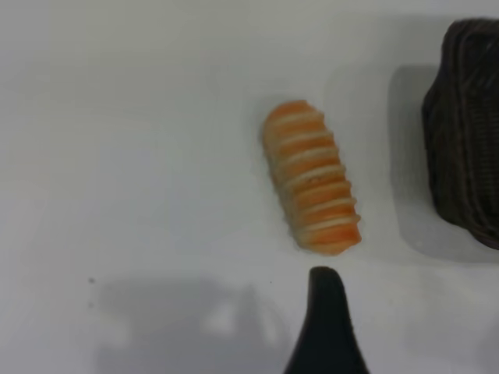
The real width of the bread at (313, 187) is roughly 6.5 centimetres.
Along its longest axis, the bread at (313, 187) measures 14.4 centimetres.
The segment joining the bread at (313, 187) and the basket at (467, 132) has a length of 12.8 centimetres.
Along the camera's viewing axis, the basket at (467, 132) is 37.8 centimetres out.
